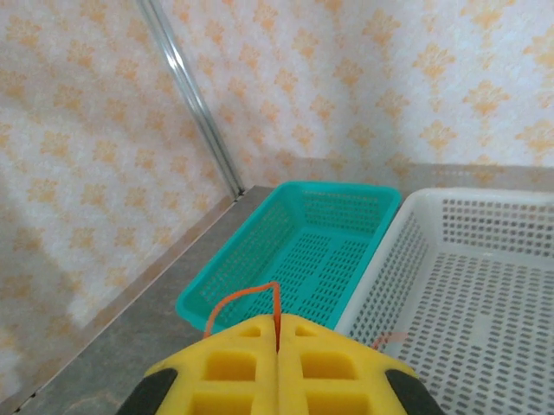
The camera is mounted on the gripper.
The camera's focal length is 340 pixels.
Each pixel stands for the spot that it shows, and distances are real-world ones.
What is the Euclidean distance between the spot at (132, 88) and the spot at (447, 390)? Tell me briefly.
Somewhere around 80.0 centimetres.
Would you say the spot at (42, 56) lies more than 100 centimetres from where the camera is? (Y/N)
N
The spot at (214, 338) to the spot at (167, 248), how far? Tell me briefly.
About 85.1 centimetres apart.
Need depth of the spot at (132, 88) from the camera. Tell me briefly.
About 75.3 centimetres.
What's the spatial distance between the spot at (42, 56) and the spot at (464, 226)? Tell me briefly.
Estimated: 79.9 centimetres.
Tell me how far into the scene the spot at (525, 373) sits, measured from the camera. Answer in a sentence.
It's roughly 38.8 centimetres from the lens.
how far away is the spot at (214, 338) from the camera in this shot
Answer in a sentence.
Its depth is about 7.6 centimetres.
